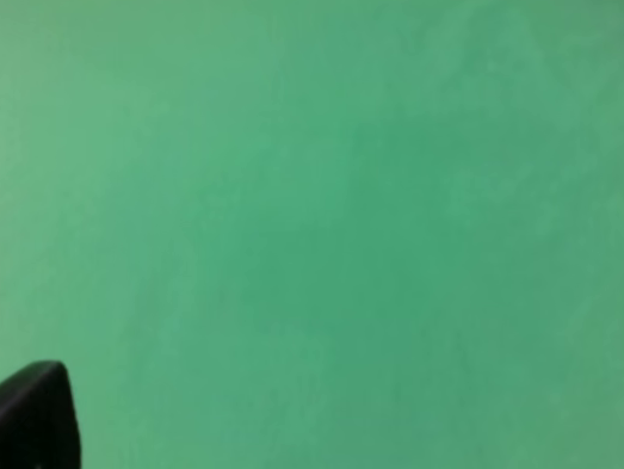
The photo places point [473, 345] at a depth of 36.9 centimetres.
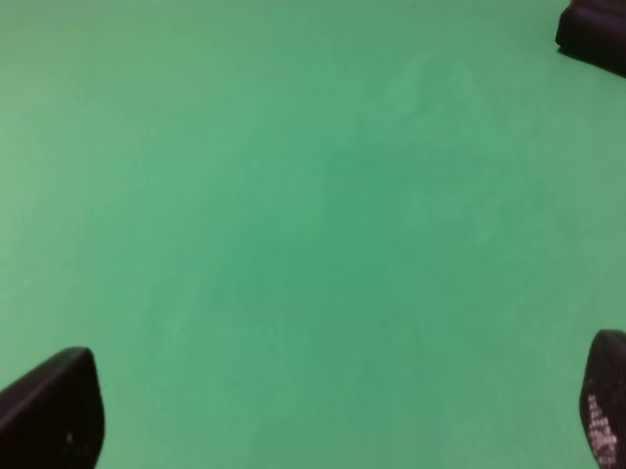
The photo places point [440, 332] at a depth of 37.2 centimetres.
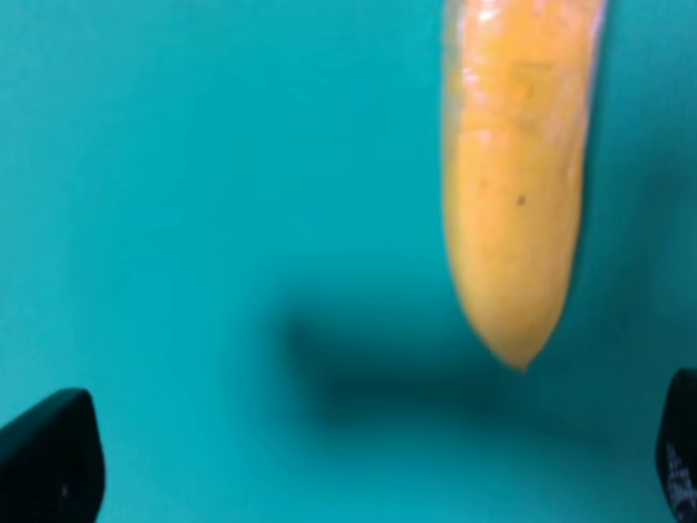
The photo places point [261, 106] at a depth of 17.3 centimetres.
